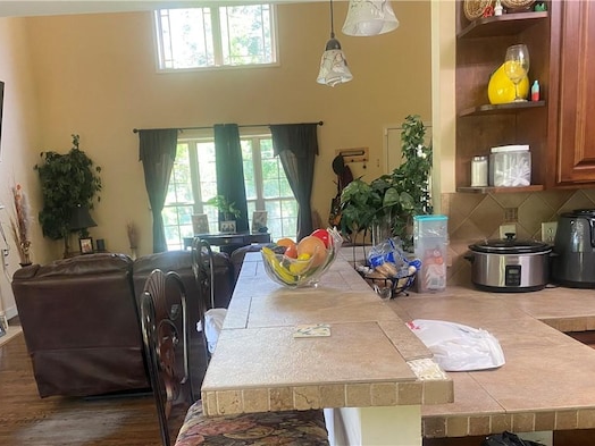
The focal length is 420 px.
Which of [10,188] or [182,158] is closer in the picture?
[10,188]

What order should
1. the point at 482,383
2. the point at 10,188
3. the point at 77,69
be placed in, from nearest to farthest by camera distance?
the point at 482,383 → the point at 10,188 → the point at 77,69

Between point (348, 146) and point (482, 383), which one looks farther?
point (348, 146)

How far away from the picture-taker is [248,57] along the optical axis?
6219mm

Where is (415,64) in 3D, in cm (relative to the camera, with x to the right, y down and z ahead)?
(174, -237, 628)

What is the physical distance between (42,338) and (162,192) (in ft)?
12.6

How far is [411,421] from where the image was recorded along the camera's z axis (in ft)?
2.54

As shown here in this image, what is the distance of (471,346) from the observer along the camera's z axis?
3.84 feet

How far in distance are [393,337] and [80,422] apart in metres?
2.35

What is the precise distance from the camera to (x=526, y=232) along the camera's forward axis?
2.02 metres

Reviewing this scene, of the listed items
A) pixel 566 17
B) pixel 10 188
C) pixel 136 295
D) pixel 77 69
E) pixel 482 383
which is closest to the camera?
pixel 482 383

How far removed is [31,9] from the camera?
2475mm

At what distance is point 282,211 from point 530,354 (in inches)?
210

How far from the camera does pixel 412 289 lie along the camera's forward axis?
6.24 ft

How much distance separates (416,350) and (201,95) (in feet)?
19.7

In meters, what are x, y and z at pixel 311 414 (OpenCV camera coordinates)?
(0.04, 0.55, 1.20)

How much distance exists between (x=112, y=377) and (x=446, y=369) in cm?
220

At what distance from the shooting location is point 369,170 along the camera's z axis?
6.36m

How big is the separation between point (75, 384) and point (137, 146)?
4.30m

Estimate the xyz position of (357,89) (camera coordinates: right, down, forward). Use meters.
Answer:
(0.88, -1.99, 6.22)

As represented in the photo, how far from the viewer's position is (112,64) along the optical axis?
6.03 m

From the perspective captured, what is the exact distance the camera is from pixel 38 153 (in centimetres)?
582
